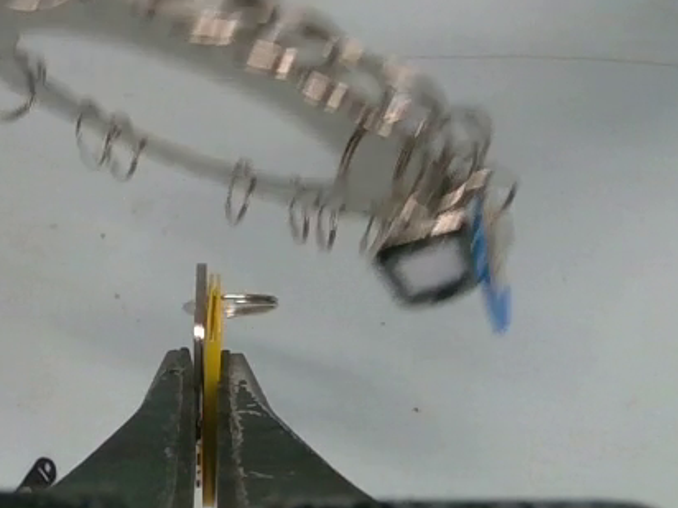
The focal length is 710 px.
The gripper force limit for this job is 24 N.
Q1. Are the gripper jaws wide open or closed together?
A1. The jaws are closed together around a thin yellow and metal item.

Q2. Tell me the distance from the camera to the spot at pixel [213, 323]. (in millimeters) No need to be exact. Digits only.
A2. 131

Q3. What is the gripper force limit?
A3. The gripper force limit is 24 N.

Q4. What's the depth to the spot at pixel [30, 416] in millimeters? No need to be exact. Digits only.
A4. 492

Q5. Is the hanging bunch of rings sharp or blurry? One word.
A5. Blurry

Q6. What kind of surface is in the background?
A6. It is a plain, pale grey surface with a few small dark specks.

